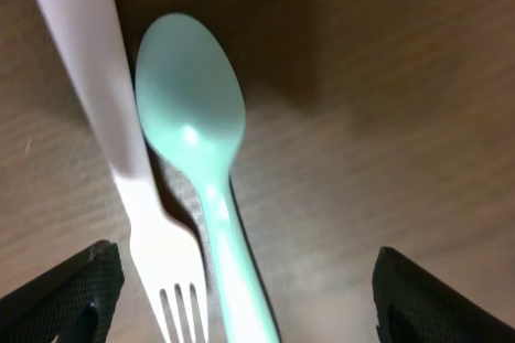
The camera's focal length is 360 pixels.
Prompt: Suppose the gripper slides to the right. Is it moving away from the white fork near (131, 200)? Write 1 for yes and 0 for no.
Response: 1

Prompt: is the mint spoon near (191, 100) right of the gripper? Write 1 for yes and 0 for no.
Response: 0

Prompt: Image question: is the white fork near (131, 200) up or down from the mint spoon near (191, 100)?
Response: down

